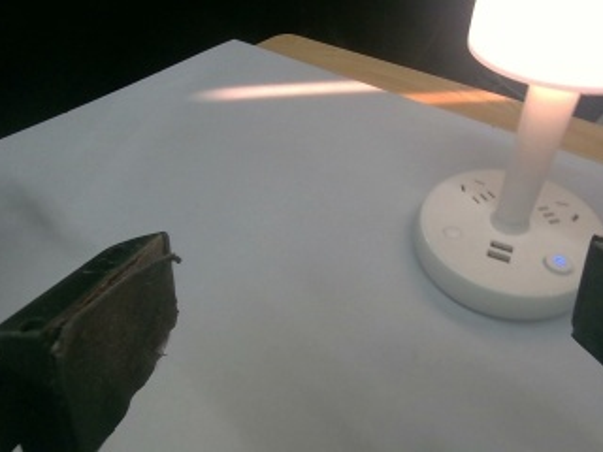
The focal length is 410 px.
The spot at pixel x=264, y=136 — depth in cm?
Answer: 41.1
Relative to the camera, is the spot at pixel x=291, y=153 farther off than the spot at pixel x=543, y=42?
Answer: Yes.
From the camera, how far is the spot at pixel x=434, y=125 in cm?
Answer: 39.4
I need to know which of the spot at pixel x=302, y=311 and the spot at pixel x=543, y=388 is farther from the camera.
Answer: spot at pixel x=302, y=311
